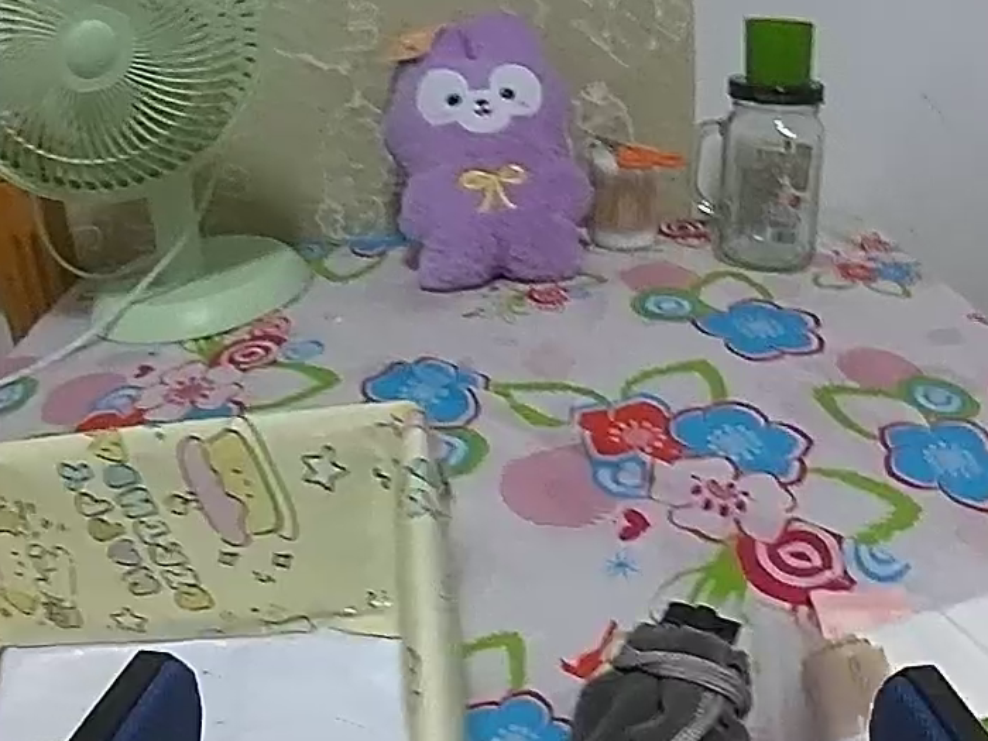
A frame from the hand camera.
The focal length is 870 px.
Tell me the coordinates of the mint-green fan in the camera's frame of reference, where the axes are x right, y down, z forward, in m.
Answer:
[-0.245, -0.235, 0.413]
Camera-frame coordinates of the purple plush (x right, y down, z forward), in m?
Answer:
[-0.037, -0.222, 0.597]
